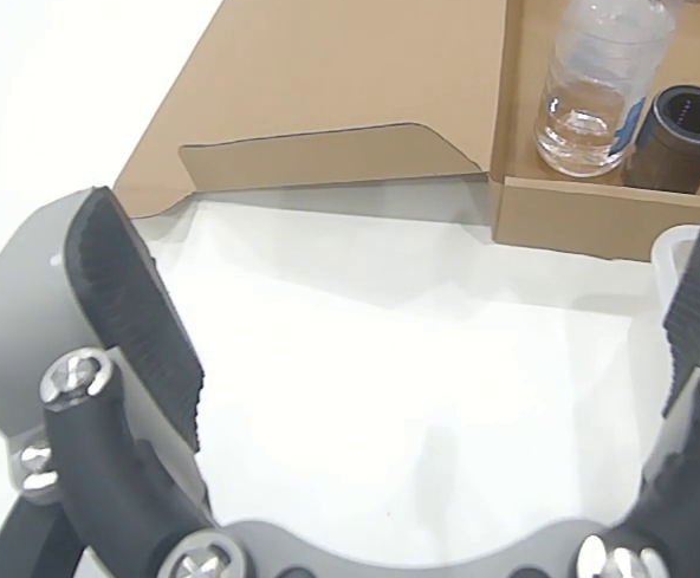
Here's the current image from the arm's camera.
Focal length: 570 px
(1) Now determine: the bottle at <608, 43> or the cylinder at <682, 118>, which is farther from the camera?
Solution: cylinder
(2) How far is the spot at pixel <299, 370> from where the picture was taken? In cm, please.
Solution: 34.2
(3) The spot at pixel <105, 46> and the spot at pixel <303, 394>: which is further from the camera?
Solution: spot at pixel <105, 46>
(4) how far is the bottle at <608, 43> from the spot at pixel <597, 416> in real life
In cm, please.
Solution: 20.3
